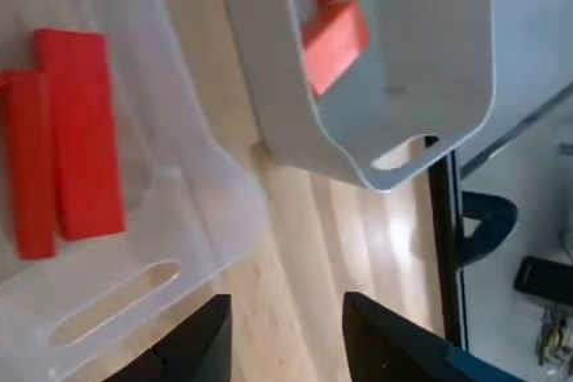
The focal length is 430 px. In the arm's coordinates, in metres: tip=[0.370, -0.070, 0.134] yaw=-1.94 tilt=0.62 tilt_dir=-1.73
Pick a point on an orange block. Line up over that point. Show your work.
Orange block: at (336, 33)
Going straight down, the gripper lands at: (128, 226)
Offset right in the image ≈ 0.130 m
Offset up in the image ≈ 0.103 m
Image right, in the arm's axes = (cos(yaw), sin(yaw)) = (cos(-1.94), sin(-1.94)) = (-0.361, -0.933)
Image up, in the arm's axes = (-sin(yaw), cos(yaw)) = (0.933, -0.361)
Move = offset right * image right + offset up * image up = 0.130 * (-0.361, -0.933) + 0.103 * (0.933, -0.361) = (0.049, -0.158) m
New position = tip + move = (0.370, -0.070) + (0.049, -0.158) = (0.419, -0.228) m
Distance to move = sqrt(0.049^2 + (-0.158)^2) = 0.165 m
Lined up already (within 0.02 m)? 0.165 >= 0.02, so no
